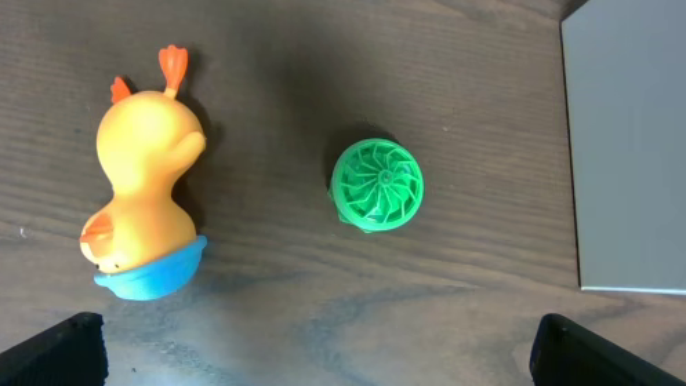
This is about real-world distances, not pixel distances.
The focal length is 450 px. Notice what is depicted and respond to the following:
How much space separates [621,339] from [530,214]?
9.5 centimetres

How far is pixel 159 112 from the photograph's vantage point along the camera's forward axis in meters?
0.214

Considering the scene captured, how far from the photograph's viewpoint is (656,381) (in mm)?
71

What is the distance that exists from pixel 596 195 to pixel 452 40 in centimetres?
13.3

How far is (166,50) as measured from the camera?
240 millimetres

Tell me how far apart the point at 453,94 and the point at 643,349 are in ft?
0.654

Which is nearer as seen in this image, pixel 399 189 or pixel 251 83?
pixel 399 189

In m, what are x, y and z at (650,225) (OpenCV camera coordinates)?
(0.158, 0.017, 0.241)

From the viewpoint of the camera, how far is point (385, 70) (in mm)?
290

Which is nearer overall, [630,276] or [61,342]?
[61,342]

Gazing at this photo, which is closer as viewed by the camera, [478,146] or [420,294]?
[420,294]

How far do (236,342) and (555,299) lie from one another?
0.638 ft

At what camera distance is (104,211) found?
0.204 meters

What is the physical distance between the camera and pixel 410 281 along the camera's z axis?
0.883ft

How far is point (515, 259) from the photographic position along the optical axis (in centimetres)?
28.6

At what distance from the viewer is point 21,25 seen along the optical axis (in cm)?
24.6

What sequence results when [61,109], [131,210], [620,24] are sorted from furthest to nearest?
[620,24]
[61,109]
[131,210]

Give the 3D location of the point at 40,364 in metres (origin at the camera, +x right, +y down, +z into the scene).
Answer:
(-0.051, 0.029, 0.073)

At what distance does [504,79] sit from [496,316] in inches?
6.11

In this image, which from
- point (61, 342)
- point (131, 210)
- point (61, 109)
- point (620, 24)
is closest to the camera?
point (61, 342)

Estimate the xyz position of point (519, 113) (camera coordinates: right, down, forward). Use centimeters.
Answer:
(11.7, -5.3, 30.5)

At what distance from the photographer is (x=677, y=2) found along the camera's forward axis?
9.15 inches

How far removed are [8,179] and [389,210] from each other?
0.208m
